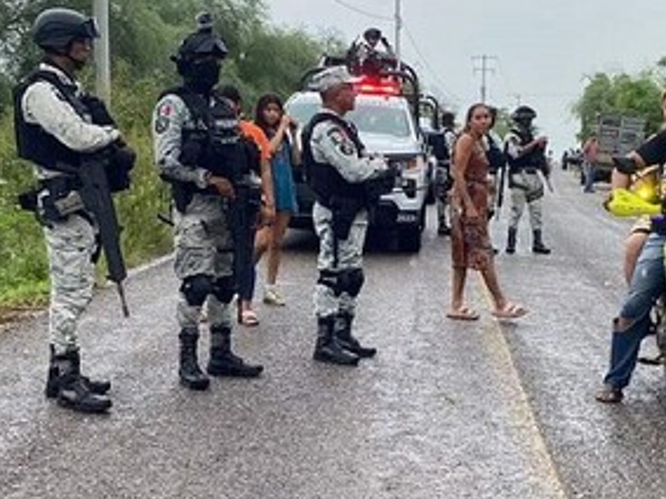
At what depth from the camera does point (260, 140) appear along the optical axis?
984 centimetres

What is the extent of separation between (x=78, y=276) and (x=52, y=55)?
3.74ft

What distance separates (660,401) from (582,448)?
3.86ft

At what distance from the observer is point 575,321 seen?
361 inches

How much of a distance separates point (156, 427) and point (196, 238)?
137cm

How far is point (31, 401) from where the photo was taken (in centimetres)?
633

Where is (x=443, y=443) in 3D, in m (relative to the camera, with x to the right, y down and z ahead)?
(0.54, 0.95, 5.47)

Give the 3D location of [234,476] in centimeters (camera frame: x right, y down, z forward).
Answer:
(-43, 99, 497)

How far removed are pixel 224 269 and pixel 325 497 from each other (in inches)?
97.7

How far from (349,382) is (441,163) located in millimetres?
12307

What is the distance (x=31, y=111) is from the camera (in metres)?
5.85

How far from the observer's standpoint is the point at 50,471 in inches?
198

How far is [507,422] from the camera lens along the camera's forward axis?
19.2 feet

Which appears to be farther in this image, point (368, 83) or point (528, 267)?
point (368, 83)

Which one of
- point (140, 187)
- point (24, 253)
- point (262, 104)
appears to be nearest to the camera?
point (262, 104)

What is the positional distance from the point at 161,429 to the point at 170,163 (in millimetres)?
1612

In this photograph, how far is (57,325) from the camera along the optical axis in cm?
619

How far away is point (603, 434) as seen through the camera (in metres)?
5.62

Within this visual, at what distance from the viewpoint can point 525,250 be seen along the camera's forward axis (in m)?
15.0

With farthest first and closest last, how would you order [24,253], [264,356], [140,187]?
[140,187]
[24,253]
[264,356]

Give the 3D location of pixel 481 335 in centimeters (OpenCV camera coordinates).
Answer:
(112, 65, 846)

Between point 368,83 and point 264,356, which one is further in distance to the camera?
point 368,83

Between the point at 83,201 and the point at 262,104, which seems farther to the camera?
the point at 262,104
